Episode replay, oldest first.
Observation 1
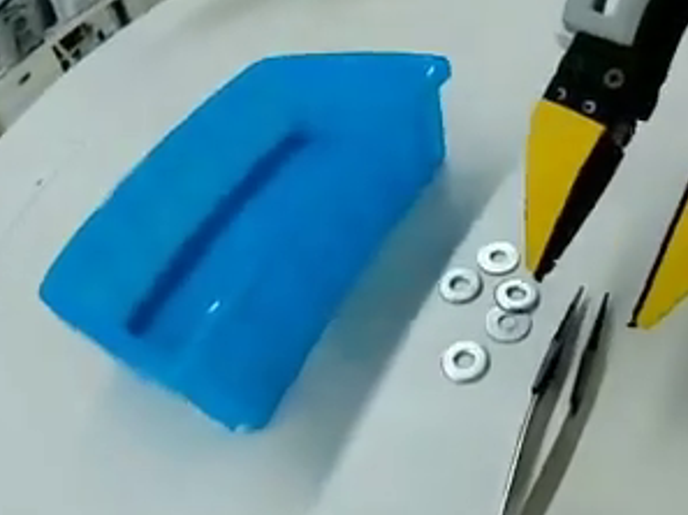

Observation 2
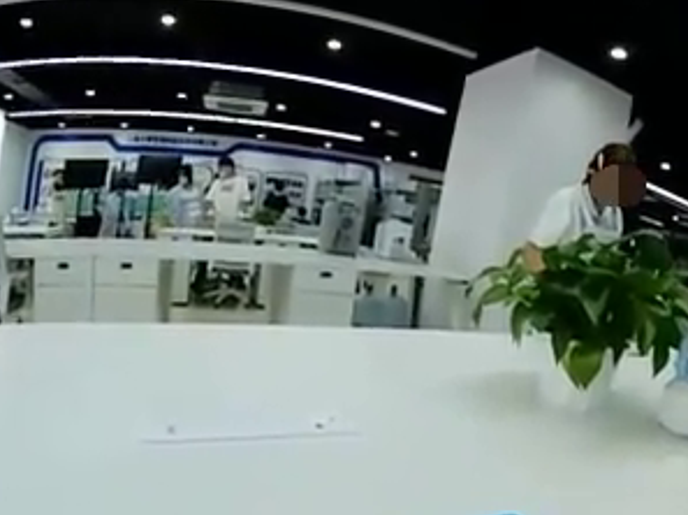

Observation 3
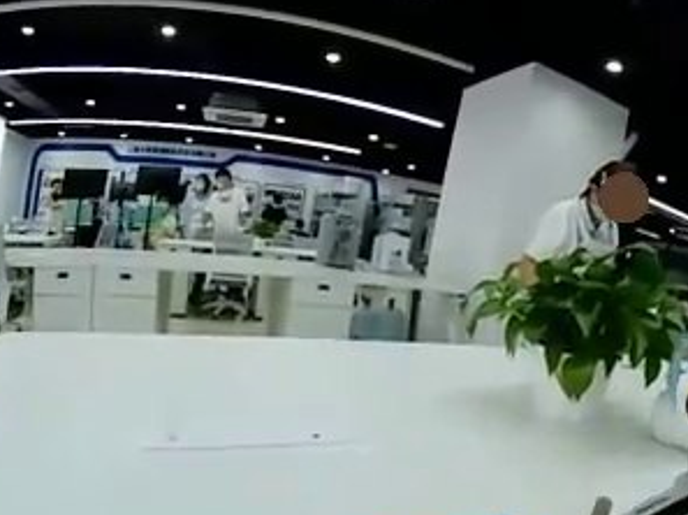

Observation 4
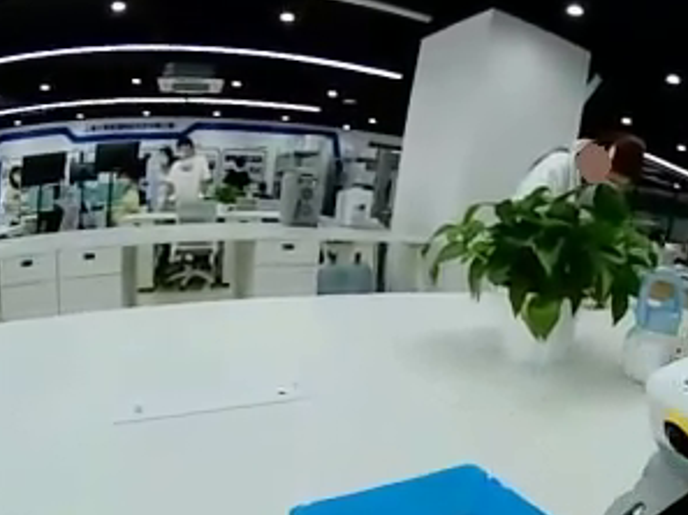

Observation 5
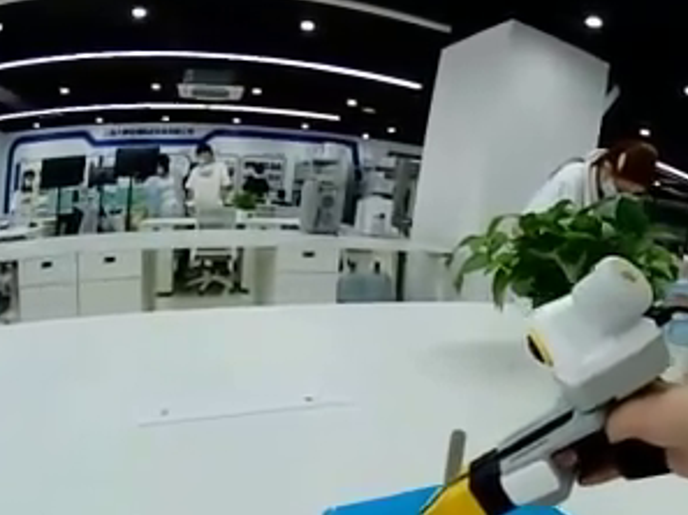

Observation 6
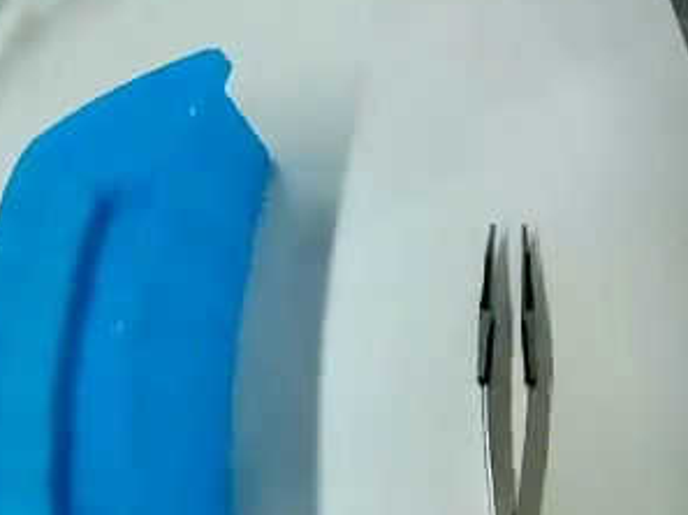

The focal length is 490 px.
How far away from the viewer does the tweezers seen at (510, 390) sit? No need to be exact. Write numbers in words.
One hundred twenty-three millimetres

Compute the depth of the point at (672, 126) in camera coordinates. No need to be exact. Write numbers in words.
One hundred thirty-seven millimetres

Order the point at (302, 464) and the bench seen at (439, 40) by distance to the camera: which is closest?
The point at (302, 464)

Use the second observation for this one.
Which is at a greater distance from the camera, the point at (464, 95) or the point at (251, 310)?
The point at (251, 310)

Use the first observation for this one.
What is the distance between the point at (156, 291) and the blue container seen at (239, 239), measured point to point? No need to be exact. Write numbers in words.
Forty-eight millimetres

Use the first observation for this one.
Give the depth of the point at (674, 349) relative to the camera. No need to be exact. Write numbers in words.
One hundred thirty-five millimetres

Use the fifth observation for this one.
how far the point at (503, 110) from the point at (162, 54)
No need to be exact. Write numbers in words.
Three thousand six hundred ninety-four millimetres

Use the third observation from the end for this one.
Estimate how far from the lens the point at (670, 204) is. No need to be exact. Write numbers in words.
Four thousand two hundred seventy-two millimetres

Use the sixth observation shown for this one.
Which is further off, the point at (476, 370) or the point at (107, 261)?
The point at (107, 261)

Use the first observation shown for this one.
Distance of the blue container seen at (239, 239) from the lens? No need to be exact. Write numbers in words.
Two hundred thirty-nine millimetres

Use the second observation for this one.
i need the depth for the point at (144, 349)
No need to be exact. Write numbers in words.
Eight hundred ninety-two millimetres

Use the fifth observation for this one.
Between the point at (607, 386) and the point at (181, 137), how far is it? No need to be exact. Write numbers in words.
Six thousand two hundred sixty millimetres

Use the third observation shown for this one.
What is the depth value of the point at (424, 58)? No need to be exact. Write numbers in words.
Four thousand one hundred thirty-four millimetres

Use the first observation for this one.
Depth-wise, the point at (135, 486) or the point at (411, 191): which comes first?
The point at (135, 486)

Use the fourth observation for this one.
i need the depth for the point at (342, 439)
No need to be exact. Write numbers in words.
Five hundred twenty-one millimetres

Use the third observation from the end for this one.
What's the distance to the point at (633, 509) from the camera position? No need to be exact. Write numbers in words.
One hundred eighty-four millimetres

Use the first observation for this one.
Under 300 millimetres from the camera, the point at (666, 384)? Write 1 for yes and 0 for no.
1

